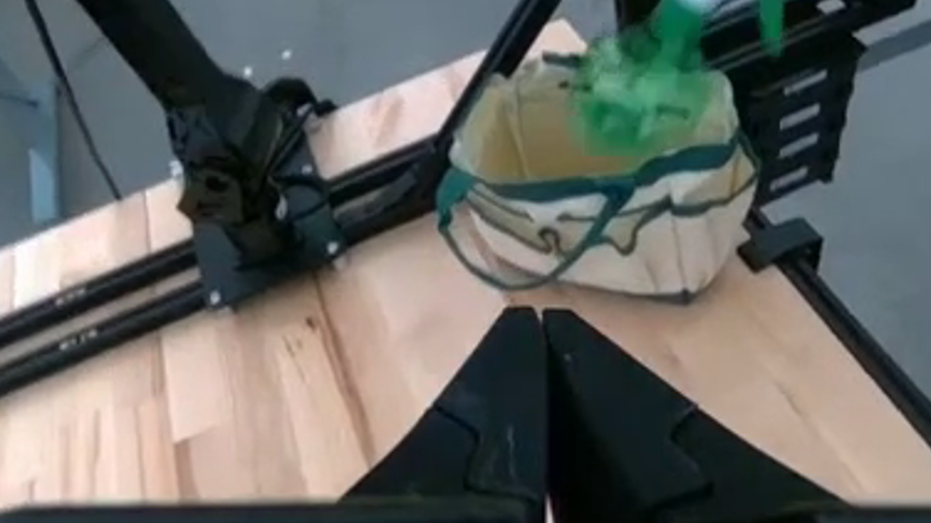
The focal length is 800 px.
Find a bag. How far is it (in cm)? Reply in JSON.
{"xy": [620, 221], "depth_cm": 52.7}
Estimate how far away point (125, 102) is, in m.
2.437
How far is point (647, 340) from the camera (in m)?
0.588
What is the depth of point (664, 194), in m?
0.520
